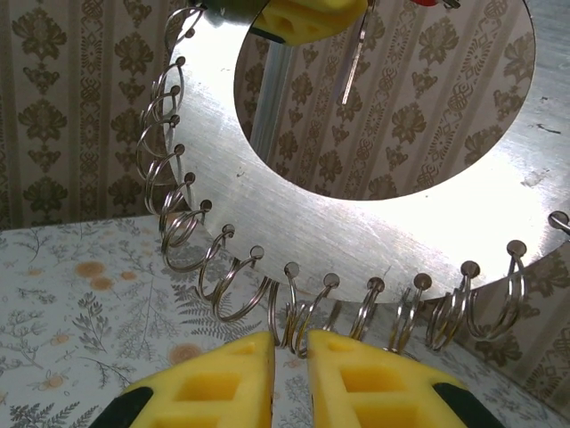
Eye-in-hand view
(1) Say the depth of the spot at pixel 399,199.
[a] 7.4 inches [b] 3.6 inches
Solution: b
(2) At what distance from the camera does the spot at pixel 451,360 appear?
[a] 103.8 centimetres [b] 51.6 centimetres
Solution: b
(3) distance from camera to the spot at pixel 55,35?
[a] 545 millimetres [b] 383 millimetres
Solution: a
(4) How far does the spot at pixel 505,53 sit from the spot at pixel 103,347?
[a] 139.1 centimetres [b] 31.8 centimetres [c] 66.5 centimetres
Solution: c
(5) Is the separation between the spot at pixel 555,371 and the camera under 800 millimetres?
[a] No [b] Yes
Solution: b
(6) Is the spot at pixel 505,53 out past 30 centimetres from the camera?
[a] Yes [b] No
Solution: a
